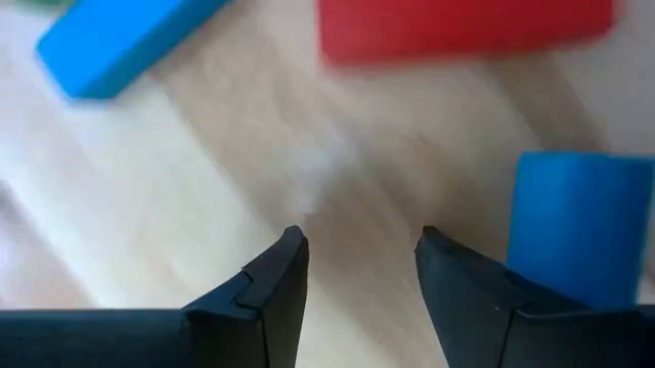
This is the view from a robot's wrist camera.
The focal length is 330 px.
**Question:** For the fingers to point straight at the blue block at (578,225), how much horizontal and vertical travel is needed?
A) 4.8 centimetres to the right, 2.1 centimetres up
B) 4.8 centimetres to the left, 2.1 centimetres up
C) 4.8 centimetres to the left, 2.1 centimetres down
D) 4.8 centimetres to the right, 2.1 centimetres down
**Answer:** A

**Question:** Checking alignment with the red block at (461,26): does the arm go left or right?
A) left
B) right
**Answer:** B

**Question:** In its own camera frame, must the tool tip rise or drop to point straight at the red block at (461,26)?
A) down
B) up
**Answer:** B

